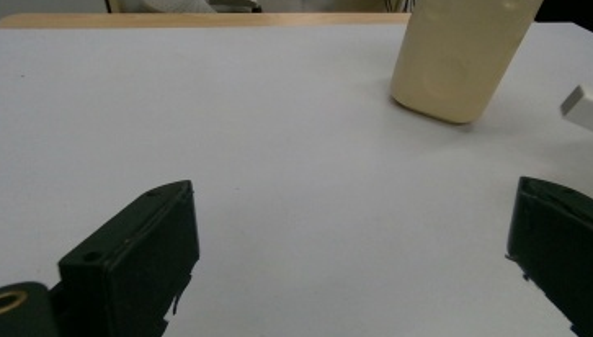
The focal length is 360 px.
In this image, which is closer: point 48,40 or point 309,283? The closer one is point 309,283.
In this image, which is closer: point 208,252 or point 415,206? The closer one is point 208,252.
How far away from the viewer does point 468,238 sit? Close to 21.1 centimeters.
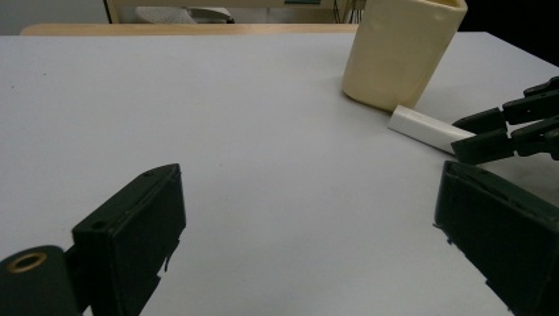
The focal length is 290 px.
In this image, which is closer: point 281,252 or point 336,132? The closer one is point 281,252.
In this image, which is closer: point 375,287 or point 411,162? The closer one is point 375,287.
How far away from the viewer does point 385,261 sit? Close to 18.1 centimeters.
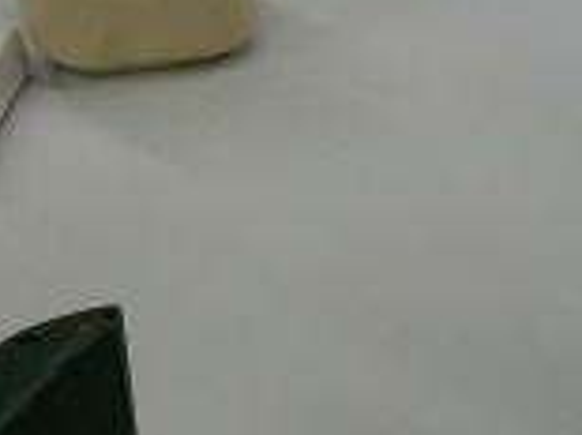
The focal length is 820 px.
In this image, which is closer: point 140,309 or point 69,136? The closer one is point 140,309.
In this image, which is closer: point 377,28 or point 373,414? The closer one is point 373,414.
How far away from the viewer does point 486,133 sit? Close to 27.0 centimeters.
